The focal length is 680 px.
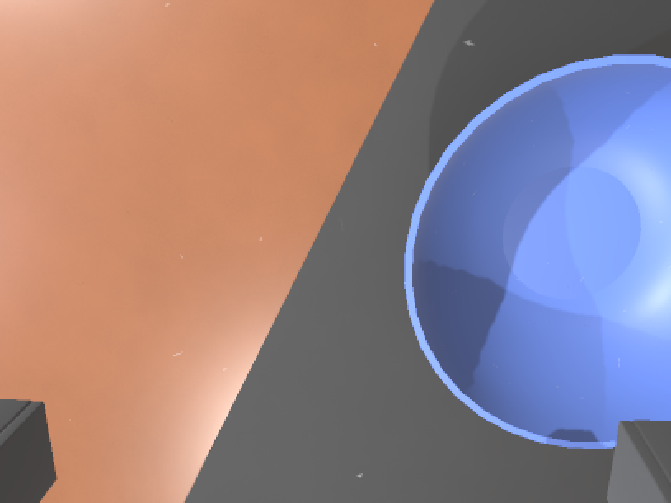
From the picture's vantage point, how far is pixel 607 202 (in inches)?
12.00

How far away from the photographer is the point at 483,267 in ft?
1.033

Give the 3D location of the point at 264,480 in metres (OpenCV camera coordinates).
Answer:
(-0.038, 0.124, 0.362)

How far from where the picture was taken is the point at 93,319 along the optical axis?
344 mm

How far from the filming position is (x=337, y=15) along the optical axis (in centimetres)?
29.7

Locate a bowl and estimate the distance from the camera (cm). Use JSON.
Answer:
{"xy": [612, 249], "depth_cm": 31.1}

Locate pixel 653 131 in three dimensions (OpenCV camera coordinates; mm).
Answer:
(135, -51, 282)

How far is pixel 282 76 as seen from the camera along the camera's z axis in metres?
0.305

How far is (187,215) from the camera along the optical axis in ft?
1.069

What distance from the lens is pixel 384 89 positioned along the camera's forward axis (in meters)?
0.303

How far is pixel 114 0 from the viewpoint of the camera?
30.2 cm
